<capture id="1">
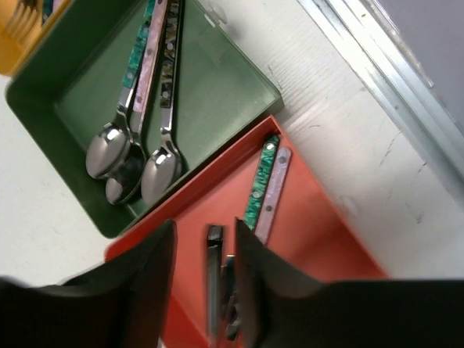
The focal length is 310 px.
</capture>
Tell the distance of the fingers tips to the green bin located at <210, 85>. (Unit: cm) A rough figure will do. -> 19 centimetres
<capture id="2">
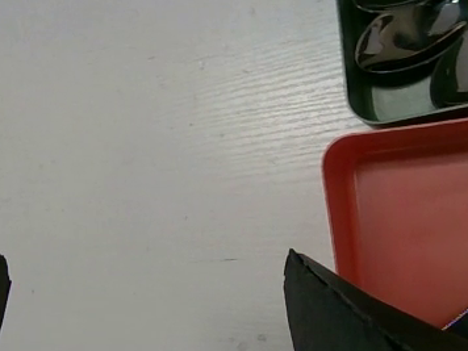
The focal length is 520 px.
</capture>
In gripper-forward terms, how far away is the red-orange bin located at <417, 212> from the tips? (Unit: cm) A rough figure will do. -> 9 centimetres
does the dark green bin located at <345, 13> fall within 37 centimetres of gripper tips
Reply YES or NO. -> YES
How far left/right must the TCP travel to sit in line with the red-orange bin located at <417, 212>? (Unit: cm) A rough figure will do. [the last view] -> right by 14 centimetres
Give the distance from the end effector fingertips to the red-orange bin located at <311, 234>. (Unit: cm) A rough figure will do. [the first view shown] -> 17 centimetres
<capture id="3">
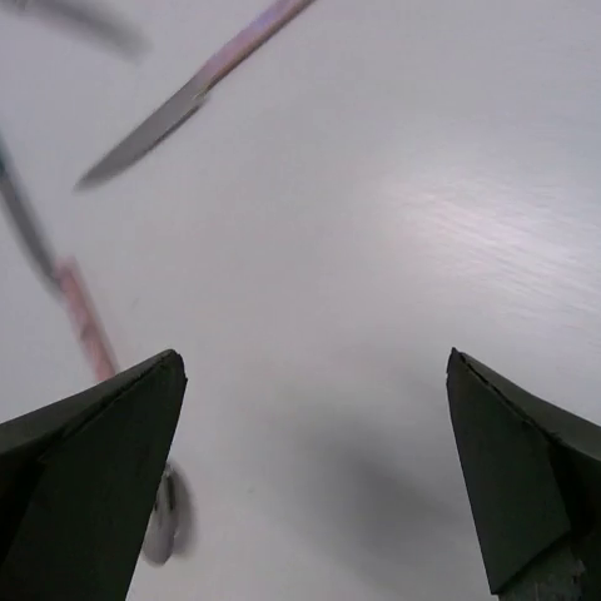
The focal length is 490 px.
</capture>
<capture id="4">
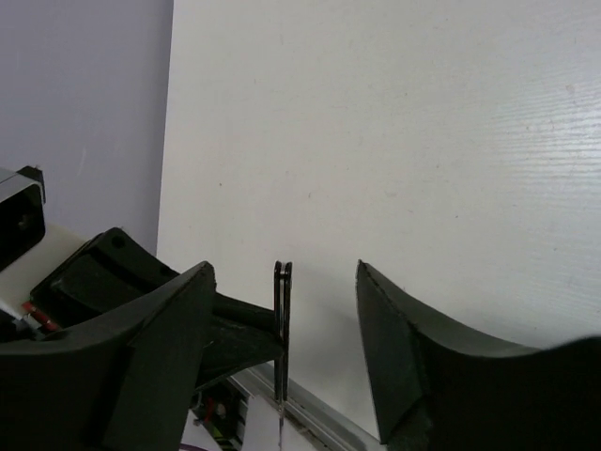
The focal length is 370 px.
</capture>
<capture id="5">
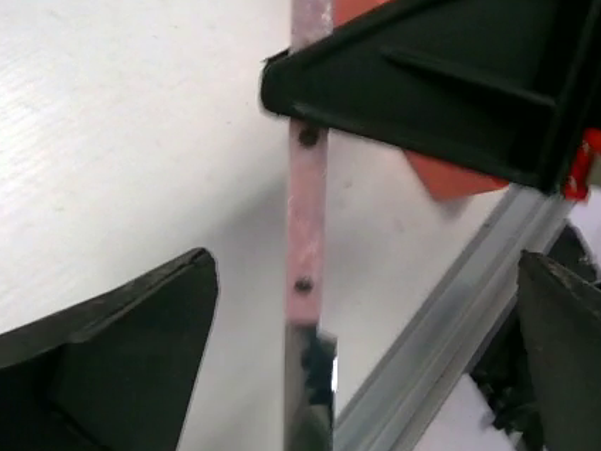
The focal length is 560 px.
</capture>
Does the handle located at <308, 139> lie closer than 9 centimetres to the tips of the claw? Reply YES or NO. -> YES
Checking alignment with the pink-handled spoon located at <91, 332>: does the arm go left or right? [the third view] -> left
